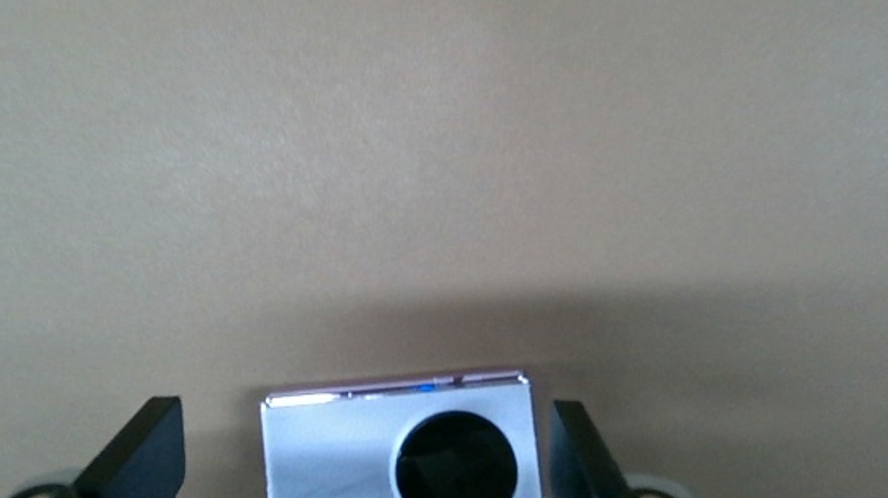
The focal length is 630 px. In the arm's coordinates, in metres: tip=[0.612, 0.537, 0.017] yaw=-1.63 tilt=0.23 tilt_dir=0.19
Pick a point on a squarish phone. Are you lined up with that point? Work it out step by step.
Squarish phone: at (400, 484)
Going straight down, the gripper lands at: (375, 409)
Offset right in the picture ≈ 0.006 m
Offset up in the picture ≈ -0.020 m
Picture right, in the arm's axes = (cos(yaw), sin(yaw)) = (cos(-1.63), sin(-1.63)) = (-0.059, -0.998)
Picture up, in the arm's axes = (-sin(yaw), cos(yaw)) = (0.998, -0.059)
Move = offset right × picture right + offset up × picture up = 0.006 × (-0.059, -0.998) + (-0.020) × (0.998, -0.059) = (-0.020, -0.005) m
Target = tip + move = (0.612, 0.537) + (-0.020, -0.005) = (0.592, 0.532) m
Length of the move = √((-0.020)² + (-0.005)²) = 0.021 m
Lined up (within 0.02 m)? 0.021 ≥ 0.02, so no
